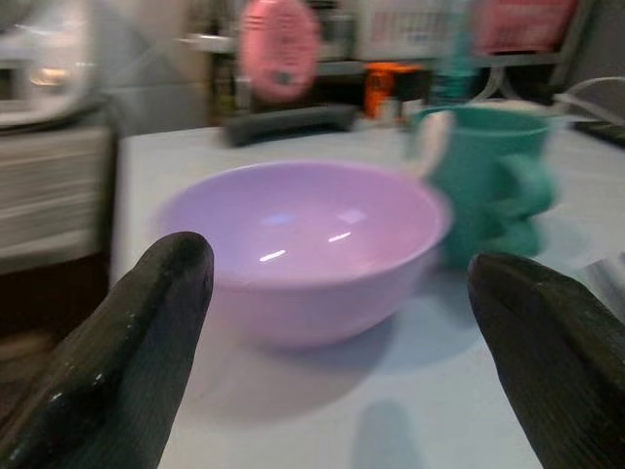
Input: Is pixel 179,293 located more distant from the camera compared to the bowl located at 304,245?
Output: No.
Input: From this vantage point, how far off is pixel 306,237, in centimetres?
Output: I'd say 25.3 centimetres.
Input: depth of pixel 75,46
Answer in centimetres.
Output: Depth: 59.2 centimetres.
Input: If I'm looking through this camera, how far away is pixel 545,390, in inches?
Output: The camera is 2.7 inches from pixel 545,390.
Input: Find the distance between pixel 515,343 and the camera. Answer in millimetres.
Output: Somewhere near 79 millimetres.
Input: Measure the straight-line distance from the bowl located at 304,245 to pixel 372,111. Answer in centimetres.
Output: It's about 44.8 centimetres.
